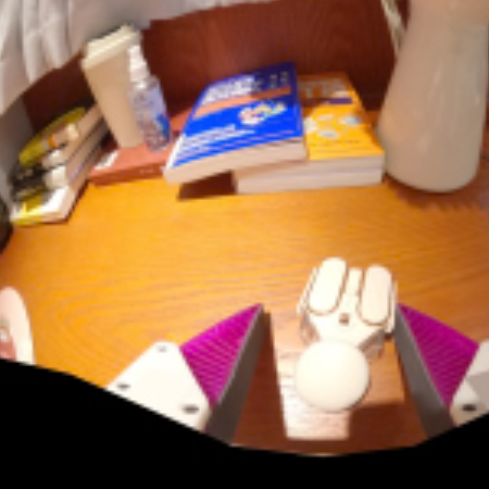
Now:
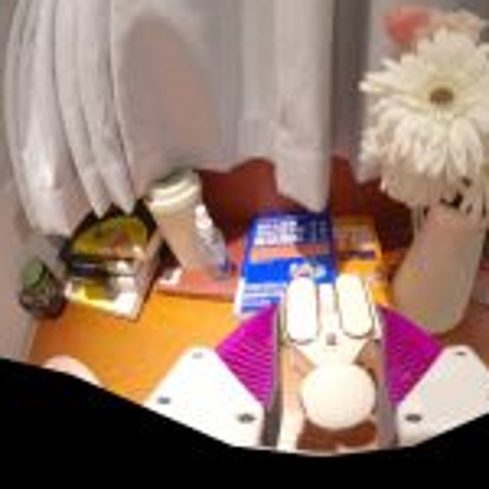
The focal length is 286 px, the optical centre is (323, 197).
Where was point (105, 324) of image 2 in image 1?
[39, 236]
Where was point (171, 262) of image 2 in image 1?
[110, 147]
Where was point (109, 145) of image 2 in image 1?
out of view
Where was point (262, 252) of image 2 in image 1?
[209, 106]
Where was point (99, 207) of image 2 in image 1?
[33, 73]
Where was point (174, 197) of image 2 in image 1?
[108, 44]
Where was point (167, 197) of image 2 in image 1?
[101, 45]
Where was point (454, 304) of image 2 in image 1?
[466, 140]
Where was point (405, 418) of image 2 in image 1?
on the gripper
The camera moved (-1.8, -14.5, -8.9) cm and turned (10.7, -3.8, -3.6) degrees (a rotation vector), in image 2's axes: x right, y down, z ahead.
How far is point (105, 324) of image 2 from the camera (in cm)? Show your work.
In image 1: (39, 236)
Lens distortion: too large to triangulate
Depth by eye ≈ 34.3 cm
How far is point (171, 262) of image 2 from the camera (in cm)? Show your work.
In image 1: (110, 147)
Lens distortion: too large to triangulate
Depth by eye ≈ 44.8 cm
